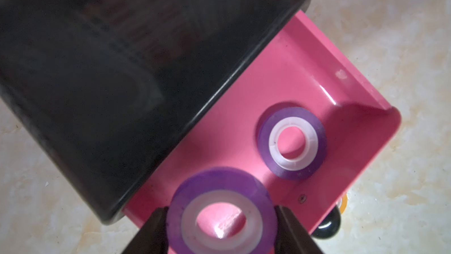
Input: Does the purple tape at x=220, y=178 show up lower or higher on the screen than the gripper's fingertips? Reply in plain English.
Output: In the picture, the purple tape at x=220, y=178 appears higher than the gripper's fingertips.
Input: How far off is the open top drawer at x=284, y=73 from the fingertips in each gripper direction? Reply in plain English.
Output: The fingertips need to go 0.053 m right, 0.042 m up and 0.089 m forward.
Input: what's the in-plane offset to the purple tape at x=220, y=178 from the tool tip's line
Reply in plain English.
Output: Roughly 0.000 m right and 0.027 m up.
